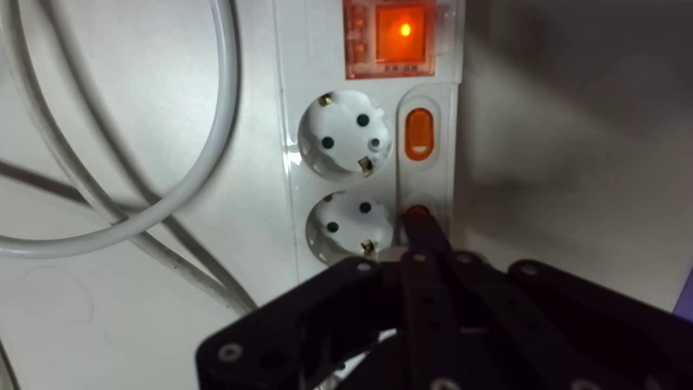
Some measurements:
### what is distance of the surface at column 199, row 118 to the camera
7.8 inches

### How far off is the surface at column 366, row 104 from whoever took this picture?
6.6 inches

### Between the surface at column 340, row 53 and the surface at column 546, row 88, which is further from where the shot was taken?
The surface at column 546, row 88

### For this image, determine the depth of the surface at column 199, row 195.
8.3 inches

### How far off is the surface at column 340, row 53 from the surface at column 199, row 195?
4.3 inches

### Which is more close to camera, the surface at column 603, row 288 or the surface at column 98, row 152?
The surface at column 603, row 288

